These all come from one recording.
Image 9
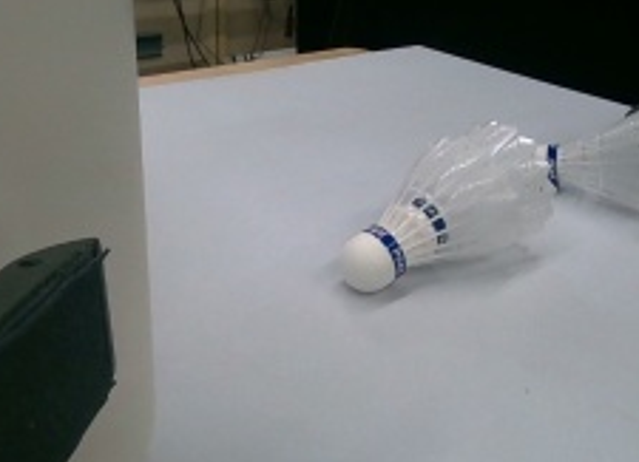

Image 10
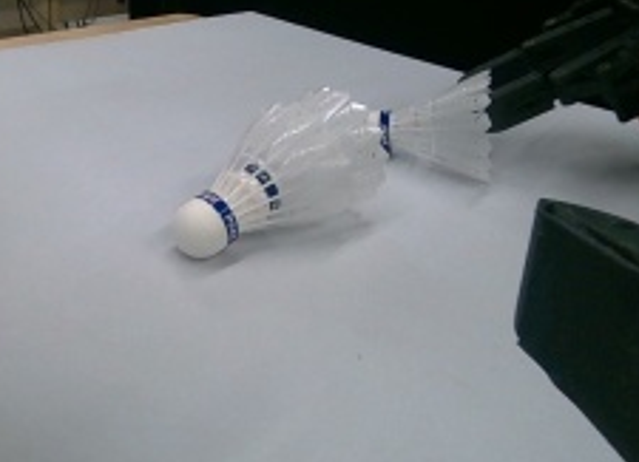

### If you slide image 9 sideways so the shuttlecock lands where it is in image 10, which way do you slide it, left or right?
left

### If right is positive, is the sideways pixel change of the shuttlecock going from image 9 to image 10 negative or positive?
negative

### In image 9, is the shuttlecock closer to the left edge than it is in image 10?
no

